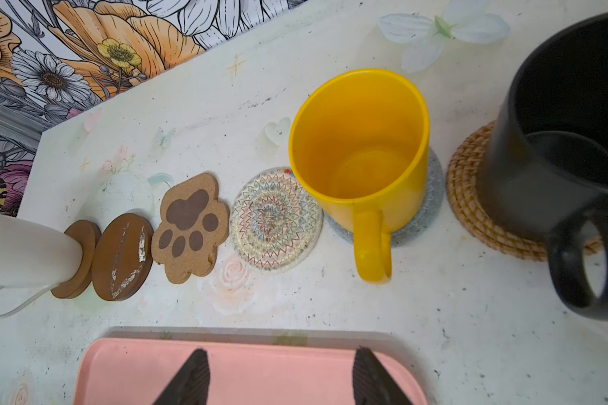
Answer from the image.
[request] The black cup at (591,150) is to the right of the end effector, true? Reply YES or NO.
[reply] YES
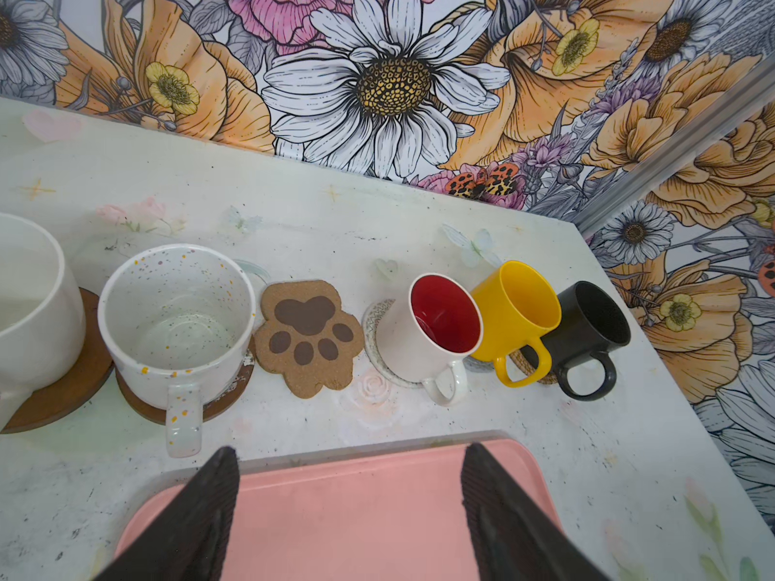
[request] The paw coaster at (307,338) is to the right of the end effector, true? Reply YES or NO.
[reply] NO
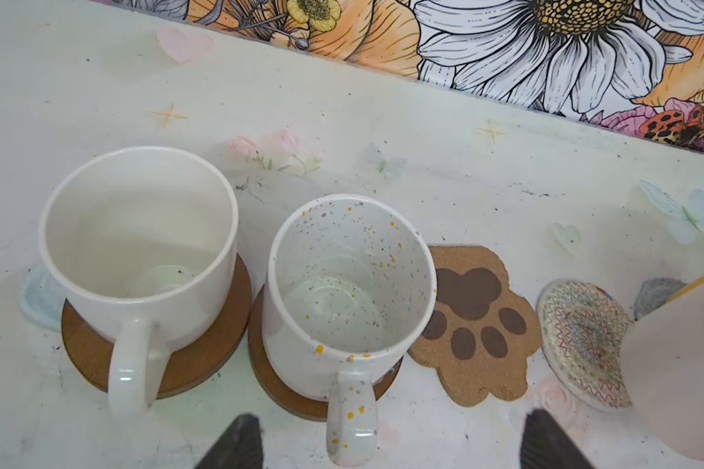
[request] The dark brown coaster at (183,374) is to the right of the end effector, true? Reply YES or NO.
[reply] NO
